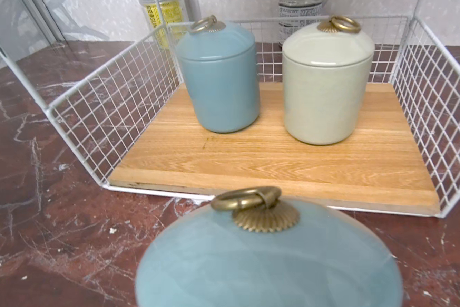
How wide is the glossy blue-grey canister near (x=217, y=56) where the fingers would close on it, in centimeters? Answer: around 7.0 centimeters
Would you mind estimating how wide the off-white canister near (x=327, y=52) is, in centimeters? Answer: around 7.0 centimeters
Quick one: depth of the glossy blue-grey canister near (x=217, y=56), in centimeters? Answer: around 19.9 centimeters
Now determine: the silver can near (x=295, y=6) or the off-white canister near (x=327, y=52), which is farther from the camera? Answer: the silver can
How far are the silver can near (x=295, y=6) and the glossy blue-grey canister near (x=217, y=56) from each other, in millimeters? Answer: around 265 millimeters
